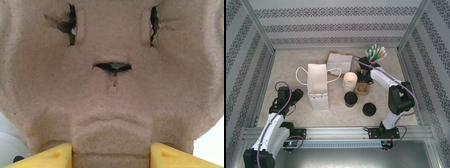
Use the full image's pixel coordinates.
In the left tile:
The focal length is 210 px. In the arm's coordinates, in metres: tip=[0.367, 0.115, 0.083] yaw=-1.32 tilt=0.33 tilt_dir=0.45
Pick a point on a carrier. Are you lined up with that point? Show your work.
Carrier: at (110, 50)
Where the gripper would land: (111, 154)
Offset right in the picture ~ -0.001 m
Offset up in the picture ~ 0.045 m
Picture right, in the arm's axes = (cos(yaw), sin(yaw)) = (cos(-1.32), sin(-1.32)) = (0.248, -0.969)
Picture up, in the arm's axes = (-sin(yaw), cos(yaw)) = (0.969, 0.248)
Move = offset right * picture right + offset up * picture up = -0.001 * (0.248, -0.969) + 0.045 * (0.969, 0.248) = (0.043, 0.012) m
Goal = tip + move = (0.367, 0.115) + (0.043, 0.012) = (0.410, 0.127) m
Distance to move = sqrt(0.043**2 + 0.012**2) = 0.045 m
Lined up (within 0.02 m)? 0.045 >= 0.02, so no
